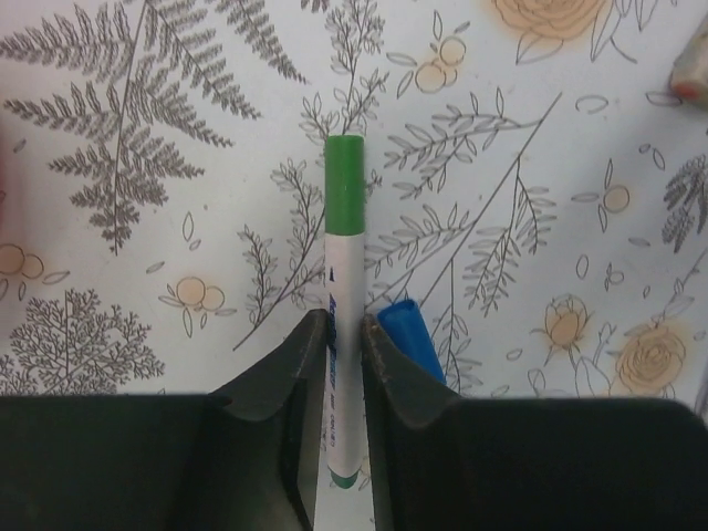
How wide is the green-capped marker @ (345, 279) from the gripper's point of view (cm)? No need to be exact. 1
